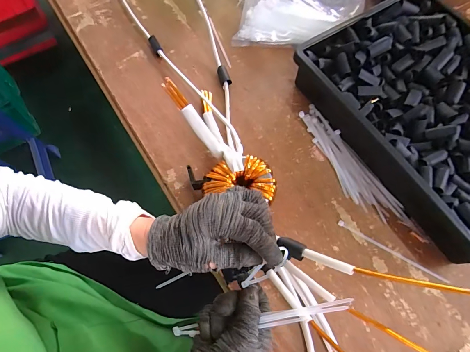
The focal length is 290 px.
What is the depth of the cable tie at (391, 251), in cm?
37.7
